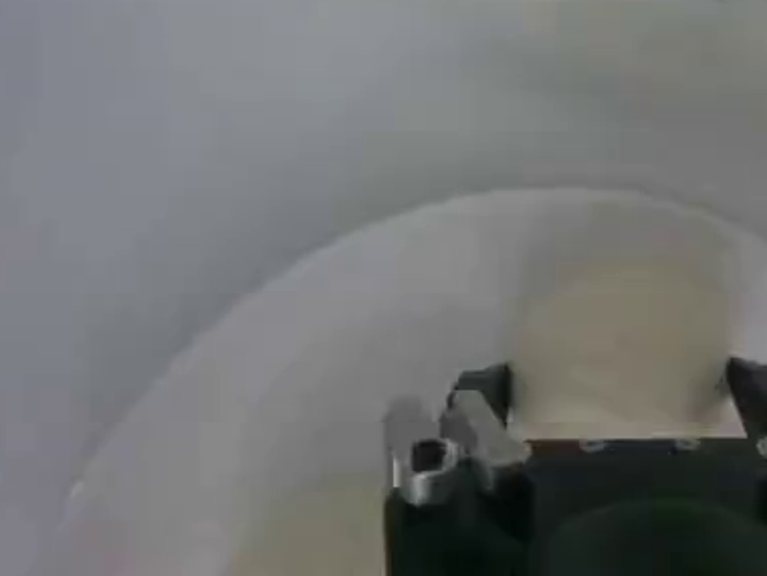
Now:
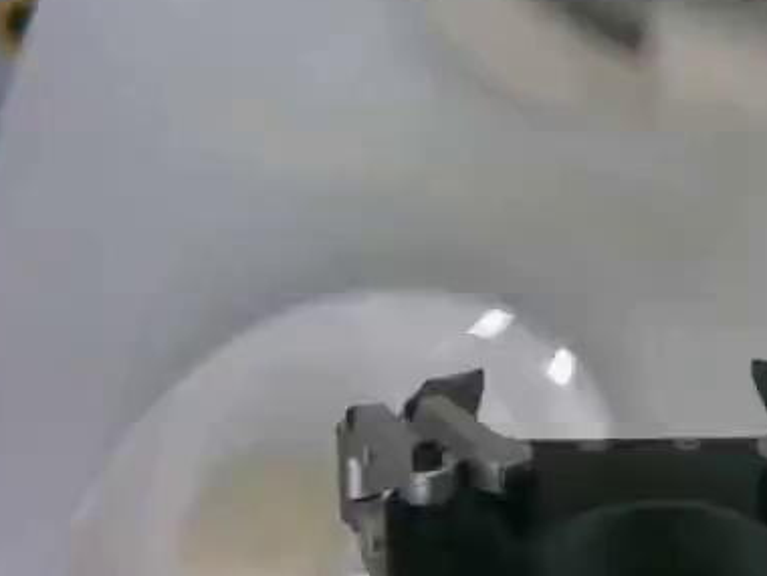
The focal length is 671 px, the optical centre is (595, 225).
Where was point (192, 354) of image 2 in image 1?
[247, 291]
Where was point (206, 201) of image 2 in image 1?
[261, 39]
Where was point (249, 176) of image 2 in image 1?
[327, 1]
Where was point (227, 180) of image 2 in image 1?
[292, 7]
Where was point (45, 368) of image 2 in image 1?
[14, 312]
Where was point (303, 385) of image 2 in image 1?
[425, 342]
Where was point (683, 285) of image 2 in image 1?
out of view
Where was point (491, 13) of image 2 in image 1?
out of view
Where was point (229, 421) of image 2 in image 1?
[305, 403]
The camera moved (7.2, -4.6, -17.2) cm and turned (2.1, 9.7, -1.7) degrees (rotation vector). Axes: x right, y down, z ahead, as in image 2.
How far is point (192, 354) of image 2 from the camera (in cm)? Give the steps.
In image 1: (247, 291)
Lens distortion: small
With the camera's turn undone = (247, 291) rotated by (-2.1, -9.7, 1.7) degrees = (83, 312)
Disparity in x = 83 − 192 = -109 px
Pixels from centre = 83 − 595 = -512 px
Depth = (focal length × move right − pixels from centre × move ahead) ÷ disparity = (671 × 7.2 − (-512) × (-17.2)) ÷ (-109) = (4831.2 − 8806.4) ÷ (-109) = -3975.2 ÷ (-109) = 36.5 cm
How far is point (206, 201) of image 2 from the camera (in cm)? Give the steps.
In image 1: (261, 39)
Lens distortion: small
With the camera's turn undone = (261, 39) rotated by (-2.1, -9.7, 1.7) degrees = (115, 34)
Disparity in y = 34 − 201 = -167 px
Pixels from centre = 34 − 225 = -191 px
Depth = (focal length × move down − pixels from centre × move ahead) ÷ disparity = (671 × (-4.6) − (-191) × (-17.2)) ÷ (-167) = (-3086.6 − 3285.2) ÷ (-167) = -6371.8 ÷ (-167) = 38.2 cm
